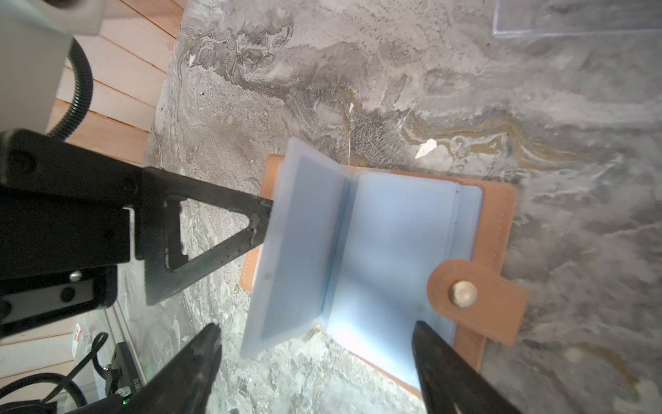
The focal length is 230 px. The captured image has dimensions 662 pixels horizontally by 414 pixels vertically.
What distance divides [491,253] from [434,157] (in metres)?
0.053

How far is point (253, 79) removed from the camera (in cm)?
24.9

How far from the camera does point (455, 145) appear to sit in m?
0.124

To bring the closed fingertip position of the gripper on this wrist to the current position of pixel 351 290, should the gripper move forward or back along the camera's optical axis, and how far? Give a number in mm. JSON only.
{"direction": "forward", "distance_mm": 38}

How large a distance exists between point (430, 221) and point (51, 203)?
0.156 meters

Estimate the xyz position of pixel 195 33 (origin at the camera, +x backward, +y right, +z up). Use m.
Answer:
(-0.367, -0.194, 0.252)

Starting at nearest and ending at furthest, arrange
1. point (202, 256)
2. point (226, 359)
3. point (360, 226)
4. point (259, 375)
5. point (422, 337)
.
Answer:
point (422, 337)
point (202, 256)
point (360, 226)
point (259, 375)
point (226, 359)

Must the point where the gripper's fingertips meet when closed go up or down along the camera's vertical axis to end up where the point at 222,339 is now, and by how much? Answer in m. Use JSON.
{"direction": "down", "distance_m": 0.067}

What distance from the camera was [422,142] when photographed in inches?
5.30

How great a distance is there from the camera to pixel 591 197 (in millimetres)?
93

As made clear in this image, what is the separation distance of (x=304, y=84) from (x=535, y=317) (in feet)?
0.667

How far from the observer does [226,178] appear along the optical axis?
0.252 meters

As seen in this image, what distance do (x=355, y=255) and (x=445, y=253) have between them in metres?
0.046

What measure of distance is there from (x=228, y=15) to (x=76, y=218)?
324 mm

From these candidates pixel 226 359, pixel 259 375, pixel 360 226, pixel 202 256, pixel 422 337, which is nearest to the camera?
pixel 422 337

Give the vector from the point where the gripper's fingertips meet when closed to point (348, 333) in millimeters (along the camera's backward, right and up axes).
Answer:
(-36, 17, -18)

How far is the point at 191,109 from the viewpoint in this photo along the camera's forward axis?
1.087ft

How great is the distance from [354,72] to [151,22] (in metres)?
0.484

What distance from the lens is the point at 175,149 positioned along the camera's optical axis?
34.5 centimetres

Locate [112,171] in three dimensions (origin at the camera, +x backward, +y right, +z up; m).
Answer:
(-0.103, -0.092, 0.014)

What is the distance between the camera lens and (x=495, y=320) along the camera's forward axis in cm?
8.5

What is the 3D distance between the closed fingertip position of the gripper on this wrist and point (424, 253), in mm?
63

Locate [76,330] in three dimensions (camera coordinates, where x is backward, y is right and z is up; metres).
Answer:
(-0.408, -0.426, -0.209)

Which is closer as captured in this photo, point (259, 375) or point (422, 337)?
point (422, 337)

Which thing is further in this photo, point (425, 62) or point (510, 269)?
point (425, 62)

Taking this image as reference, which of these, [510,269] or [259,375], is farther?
[259,375]

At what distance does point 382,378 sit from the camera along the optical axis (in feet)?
0.422
